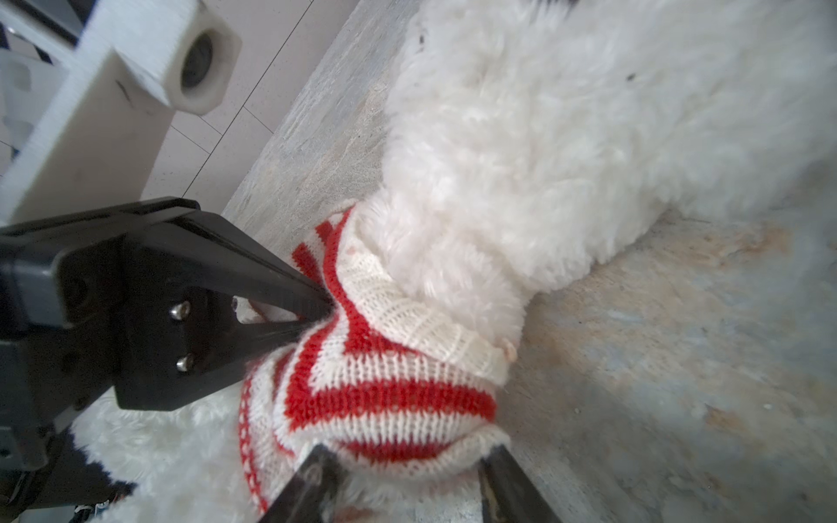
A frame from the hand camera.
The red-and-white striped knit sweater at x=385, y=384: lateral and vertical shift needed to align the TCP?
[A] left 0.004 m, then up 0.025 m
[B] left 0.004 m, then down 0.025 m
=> [A] left 0.004 m, then up 0.025 m
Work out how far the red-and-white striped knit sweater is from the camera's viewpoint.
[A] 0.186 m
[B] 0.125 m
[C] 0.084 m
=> [C] 0.084 m
